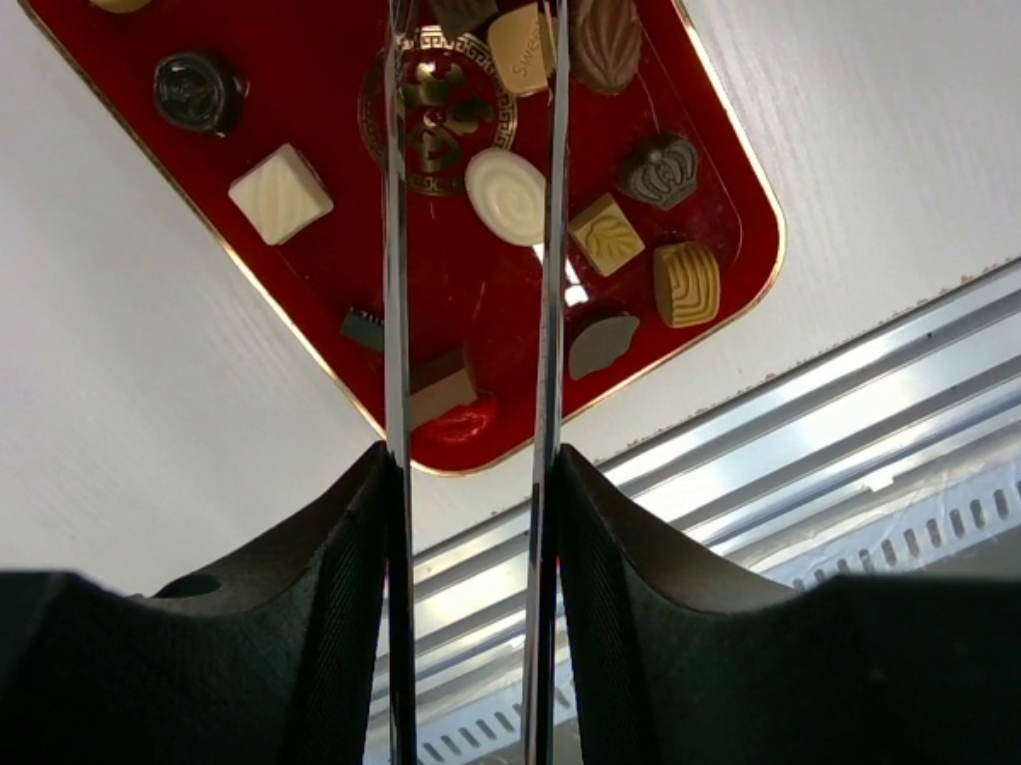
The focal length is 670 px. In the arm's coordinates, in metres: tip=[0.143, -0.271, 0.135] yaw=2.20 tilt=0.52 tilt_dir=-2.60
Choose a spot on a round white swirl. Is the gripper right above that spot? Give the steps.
Round white swirl: pixel (506, 186)
Going straight down, the gripper lands at: (459, 323)
Offset right in the image ≈ 0.016 m
Offset up in the image ≈ 0.053 m
Image right, in the arm's axes = (cos(yaw), sin(yaw)) = (cos(2.20), sin(2.20)) = (-0.589, 0.808)
Image up, in the arm's axes = (-sin(yaw), cos(yaw)) = (-0.808, -0.589)
Move = offset right · image right + offset up · image up = 0.016 · (-0.589, 0.808) + 0.053 · (-0.808, -0.589) = (-0.052, -0.018) m
New position = tip + move = (0.143, -0.271) + (-0.052, -0.018) = (0.091, -0.289) m
Distance to move = √((-0.052)² + (-0.018)²) = 0.055 m
Lined up (within 0.02 m)? 0.055 ≥ 0.02, so no
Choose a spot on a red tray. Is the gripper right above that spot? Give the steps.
Red tray: pixel (302, 36)
Going straight down, the gripper lands at: (459, 323)
Offset right in the image ≈ -0.051 m
Offset up in the image ≈ 0.100 m
Image right, in the arm's axes = (cos(yaw), sin(yaw)) = (cos(2.20), sin(2.20)) = (-0.589, 0.808)
Image up, in the arm's axes = (-sin(yaw), cos(yaw)) = (-0.808, -0.589)
Move = offset right · image right + offset up · image up = -0.051 · (-0.589, 0.808) + 0.100 · (-0.808, -0.589) = (-0.051, -0.100) m
New position = tip + move = (0.143, -0.271) + (-0.051, -0.100) = (0.092, -0.371) m
Distance to move = √((-0.051)² + (-0.100)²) = 0.112 m
Lined up (within 0.02 m)? 0.112 ≥ 0.02, so no
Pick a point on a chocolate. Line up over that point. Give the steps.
Chocolate: pixel (608, 33)
Going straight down, the gripper lands at: (459, 323)
Offset right in the image ≈ 0.048 m
Offset up in the image ≈ 0.100 m
Image right, in the arm's axes = (cos(yaw), sin(yaw)) = (cos(2.20), sin(2.20)) = (-0.589, 0.808)
Image up, in the arm's axes = (-sin(yaw), cos(yaw)) = (-0.808, -0.589)
Move = offset right · image right + offset up · image up = 0.048 · (-0.589, 0.808) + 0.100 · (-0.808, -0.589) = (-0.109, -0.020) m
New position = tip + move = (0.143, -0.271) + (-0.109, -0.020) = (0.034, -0.291) m
Distance to move = √((-0.109)² + (-0.020)²) = 0.111 m
Lined up before moving (within 0.02 m)? 0.111 ≥ 0.02, so no
